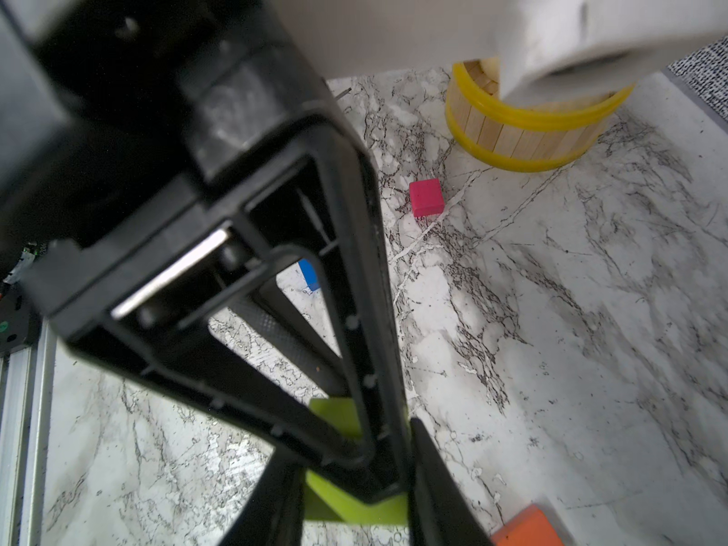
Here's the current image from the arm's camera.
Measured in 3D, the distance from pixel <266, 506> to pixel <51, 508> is 338 mm.
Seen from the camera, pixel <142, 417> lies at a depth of 272 mm.
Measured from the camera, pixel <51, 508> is 255 mm away.
